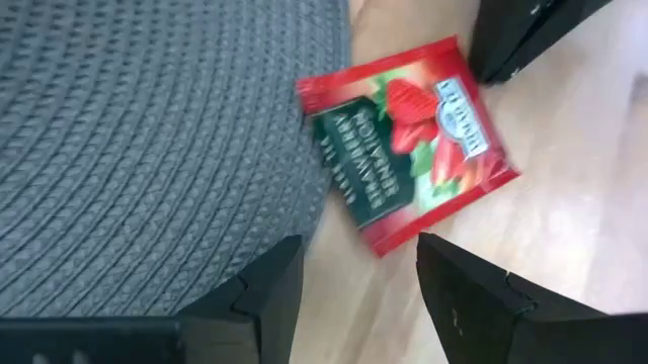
(1) how much do we shift the wrist sideways to center the fingers on the red strawberry tea sachet
Solution: 0.022 metres to the right
(2) What distance along the pointing axis separates the jaws from the red strawberry tea sachet?
Solution: 0.020 metres
(3) Along the gripper frame's vertical axis, how far is the red strawberry tea sachet from where the gripper points?
Solution: 0.025 metres up
